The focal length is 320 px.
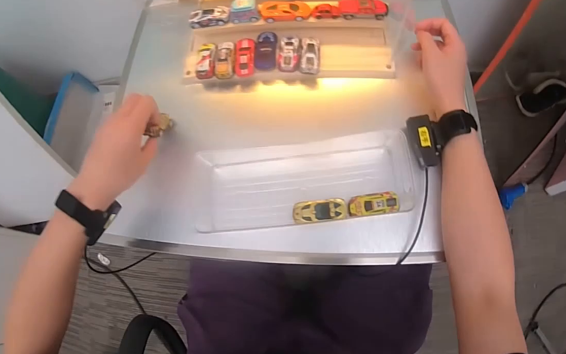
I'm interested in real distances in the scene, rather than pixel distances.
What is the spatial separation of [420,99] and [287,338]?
1.369 ft

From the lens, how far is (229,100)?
0.47 m

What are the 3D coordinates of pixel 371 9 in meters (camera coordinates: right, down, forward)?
(0.129, -0.238, 0.396)

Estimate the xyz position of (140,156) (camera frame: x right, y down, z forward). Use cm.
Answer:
(-17.9, -2.4, 37.1)

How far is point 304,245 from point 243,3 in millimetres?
354

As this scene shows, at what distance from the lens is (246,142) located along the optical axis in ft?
1.50

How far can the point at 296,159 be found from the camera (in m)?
0.43

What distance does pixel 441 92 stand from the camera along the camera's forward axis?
374 mm

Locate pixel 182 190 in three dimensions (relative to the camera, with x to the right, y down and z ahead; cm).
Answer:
(-14.6, 2.0, 44.6)

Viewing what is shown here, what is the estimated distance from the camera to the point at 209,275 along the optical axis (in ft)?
1.50

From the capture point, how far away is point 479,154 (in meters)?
0.35

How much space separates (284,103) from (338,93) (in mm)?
83

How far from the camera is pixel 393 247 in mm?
396

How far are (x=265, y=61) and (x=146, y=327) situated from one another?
0.48 metres

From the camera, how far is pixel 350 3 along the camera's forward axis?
0.40 m

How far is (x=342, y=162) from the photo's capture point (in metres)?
0.42

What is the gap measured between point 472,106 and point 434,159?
13.0cm

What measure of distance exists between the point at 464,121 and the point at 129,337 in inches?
23.92
